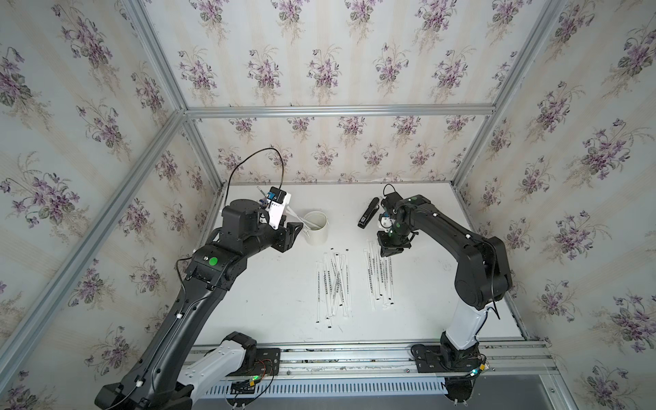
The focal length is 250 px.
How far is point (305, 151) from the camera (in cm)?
114.0
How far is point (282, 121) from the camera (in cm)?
103.0
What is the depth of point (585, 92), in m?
0.668
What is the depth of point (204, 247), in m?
0.466
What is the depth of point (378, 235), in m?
0.811
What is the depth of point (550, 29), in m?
0.754
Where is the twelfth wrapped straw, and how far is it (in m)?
(324, 254), 0.986 m
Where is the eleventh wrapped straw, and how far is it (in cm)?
(347, 261), 95.7 cm
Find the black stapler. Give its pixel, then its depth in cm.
(371, 210), 108.7 cm
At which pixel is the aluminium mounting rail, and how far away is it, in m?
(516, 361), 0.751 m
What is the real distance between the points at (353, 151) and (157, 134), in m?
0.751
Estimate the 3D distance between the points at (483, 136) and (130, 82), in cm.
127.3
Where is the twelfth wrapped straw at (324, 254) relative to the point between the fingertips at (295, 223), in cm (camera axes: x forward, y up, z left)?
30.5, -14.1, -7.3
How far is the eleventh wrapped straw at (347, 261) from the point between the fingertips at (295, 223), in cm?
35.9
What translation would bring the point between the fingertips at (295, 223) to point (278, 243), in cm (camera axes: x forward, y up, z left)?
-8.8, -4.2, 2.9
